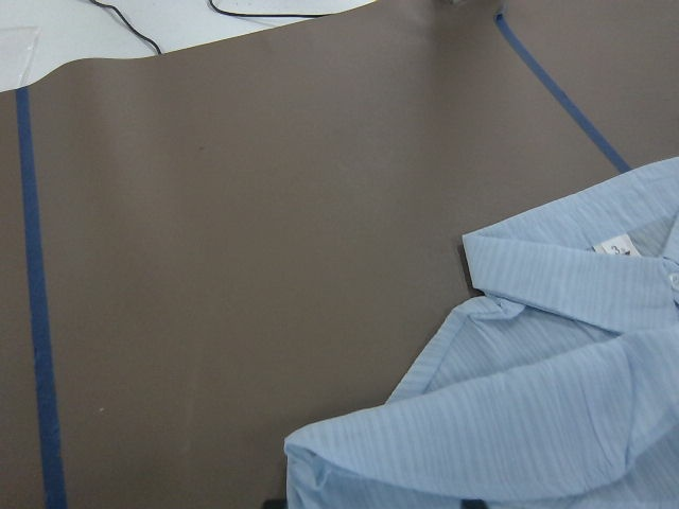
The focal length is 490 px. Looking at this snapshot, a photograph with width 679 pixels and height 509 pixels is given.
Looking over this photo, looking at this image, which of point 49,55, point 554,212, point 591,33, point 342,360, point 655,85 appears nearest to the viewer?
point 342,360

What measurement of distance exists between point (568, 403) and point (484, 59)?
28.8 cm

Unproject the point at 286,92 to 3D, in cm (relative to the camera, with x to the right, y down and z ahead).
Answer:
(-4.2, -13.1, 39.2)

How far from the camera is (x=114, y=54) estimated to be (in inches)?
22.74

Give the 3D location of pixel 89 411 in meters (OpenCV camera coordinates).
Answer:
(-0.134, 0.083, 0.264)

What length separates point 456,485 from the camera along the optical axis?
0.786 ft

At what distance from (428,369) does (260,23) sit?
50.6 centimetres

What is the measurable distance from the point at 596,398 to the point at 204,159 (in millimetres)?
290

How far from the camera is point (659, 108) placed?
1.266ft

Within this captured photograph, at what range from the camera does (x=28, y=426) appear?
260 millimetres

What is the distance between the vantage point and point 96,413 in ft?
0.865

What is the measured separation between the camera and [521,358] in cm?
28.0

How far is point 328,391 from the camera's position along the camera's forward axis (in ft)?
0.887

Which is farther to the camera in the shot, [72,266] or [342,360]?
[72,266]

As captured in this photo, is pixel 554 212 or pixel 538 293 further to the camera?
pixel 554 212

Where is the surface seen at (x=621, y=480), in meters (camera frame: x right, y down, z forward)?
(0.141, 0.112, 0.245)

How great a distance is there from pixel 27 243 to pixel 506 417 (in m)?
0.308

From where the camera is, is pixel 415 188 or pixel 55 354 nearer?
pixel 55 354

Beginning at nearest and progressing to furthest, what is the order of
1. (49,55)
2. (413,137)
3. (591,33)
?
(413,137), (591,33), (49,55)

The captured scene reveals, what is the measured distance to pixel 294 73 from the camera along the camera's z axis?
404 mm

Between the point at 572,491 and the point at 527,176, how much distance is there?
0.204 meters

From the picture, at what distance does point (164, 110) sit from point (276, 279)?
0.576 feet

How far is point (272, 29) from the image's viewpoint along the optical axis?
1.418ft
